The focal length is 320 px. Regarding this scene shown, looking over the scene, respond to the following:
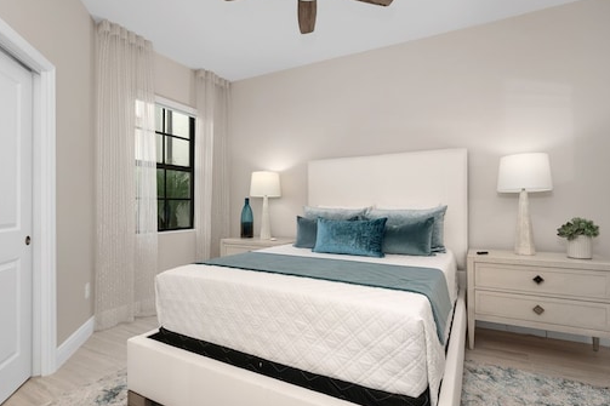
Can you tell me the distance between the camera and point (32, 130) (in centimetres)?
213

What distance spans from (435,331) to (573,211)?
212cm

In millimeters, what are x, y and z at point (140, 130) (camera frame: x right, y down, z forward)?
(-1613, -708, 3202)

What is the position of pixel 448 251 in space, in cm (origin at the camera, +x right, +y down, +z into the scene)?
(124, 42, 272)

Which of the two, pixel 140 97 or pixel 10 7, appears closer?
pixel 10 7

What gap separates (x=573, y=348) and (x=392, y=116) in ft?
8.22

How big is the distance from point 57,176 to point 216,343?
1.74m

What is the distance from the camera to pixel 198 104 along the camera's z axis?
12.8 feet

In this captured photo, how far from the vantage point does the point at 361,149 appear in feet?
11.4

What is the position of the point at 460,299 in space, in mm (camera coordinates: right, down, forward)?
(1243, 778, 2507)

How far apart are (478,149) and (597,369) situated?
1848 millimetres

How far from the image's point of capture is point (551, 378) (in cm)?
198

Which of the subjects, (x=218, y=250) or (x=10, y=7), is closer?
(x=10, y=7)

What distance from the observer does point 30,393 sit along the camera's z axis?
190cm

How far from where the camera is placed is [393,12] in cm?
278

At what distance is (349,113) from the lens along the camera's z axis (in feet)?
11.6

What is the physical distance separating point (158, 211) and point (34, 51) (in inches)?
74.0

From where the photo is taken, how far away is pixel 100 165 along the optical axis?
282cm

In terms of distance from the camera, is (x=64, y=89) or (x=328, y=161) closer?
(x=64, y=89)

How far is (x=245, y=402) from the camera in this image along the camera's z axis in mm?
1331

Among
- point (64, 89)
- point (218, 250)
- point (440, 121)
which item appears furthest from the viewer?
point (218, 250)

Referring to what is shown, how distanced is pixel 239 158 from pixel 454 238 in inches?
111

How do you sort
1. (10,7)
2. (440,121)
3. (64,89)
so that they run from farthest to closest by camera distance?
(440,121) → (64,89) → (10,7)
